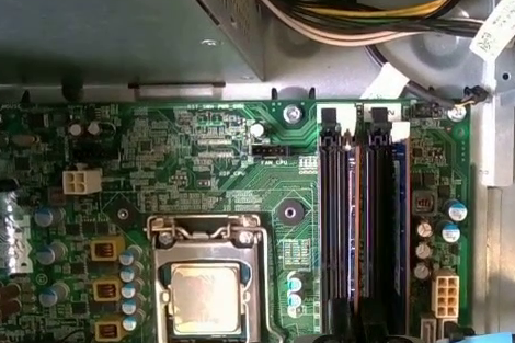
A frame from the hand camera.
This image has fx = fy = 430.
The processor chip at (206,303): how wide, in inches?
Around 1.2 inches.
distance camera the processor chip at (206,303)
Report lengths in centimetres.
Around 19.2 centimetres.
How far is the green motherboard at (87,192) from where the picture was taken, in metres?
Around 0.182 metres.
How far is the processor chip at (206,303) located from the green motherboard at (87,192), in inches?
Around 2.7 inches.
